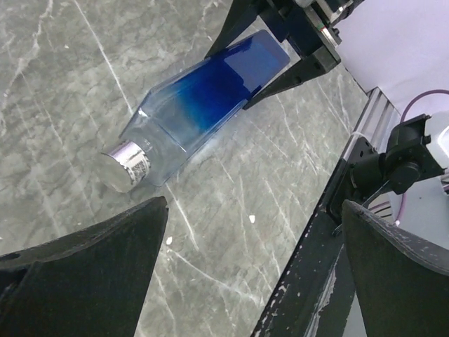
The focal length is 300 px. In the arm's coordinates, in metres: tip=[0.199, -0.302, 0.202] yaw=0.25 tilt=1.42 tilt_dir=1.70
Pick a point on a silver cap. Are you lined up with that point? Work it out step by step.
Silver cap: pixel (123, 166)
Spot straight below the gripper: (143, 264)
Error right in the picture ≈ -0.048 m
Error up in the picture ≈ 0.056 m
Picture right, in the arm's axes = (cos(yaw), sin(yaw)) = (cos(0.25), sin(0.25)) = (0.969, 0.247)
Picture up, in the arm's axes = (-sin(yaw), cos(yaw)) = (-0.247, 0.969)
Move = error right × picture right + error up × picture up = -0.048 × (0.969, 0.247) + 0.056 × (-0.247, 0.969) = (-0.060, 0.042) m
Target = tip + move = (0.199, -0.302) + (-0.060, 0.042) = (0.139, -0.260) m
Length of the move = √((-0.060)² + 0.042²) = 0.073 m
Lined up (within 0.02 m)? 0.073 ≥ 0.02, so no
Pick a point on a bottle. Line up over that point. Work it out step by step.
Bottle: pixel (186, 107)
Spot straight below the gripper: (143, 264)
Error right in the picture ≈ -0.012 m, ignoring height (the point only appears right of the landing spot because of the viewpoint)
Error up in the picture ≈ 0.118 m
Picture right, in the arm's axes = (cos(yaw), sin(yaw)) = (cos(0.25), sin(0.25)) = (0.969, 0.247)
Picture up, in the arm's axes = (-sin(yaw), cos(yaw)) = (-0.247, 0.969)
Move = error right × picture right + error up × picture up = -0.012 × (0.969, 0.247) + 0.118 × (-0.247, 0.969) = (-0.041, 0.111) m
Target = tip + move = (0.199, -0.302) + (-0.041, 0.111) = (0.158, -0.191) m
Length of the move = √((-0.041)² + 0.111²) = 0.118 m
Lined up before moving (within 0.02 m)? 0.118 ≥ 0.02, so no
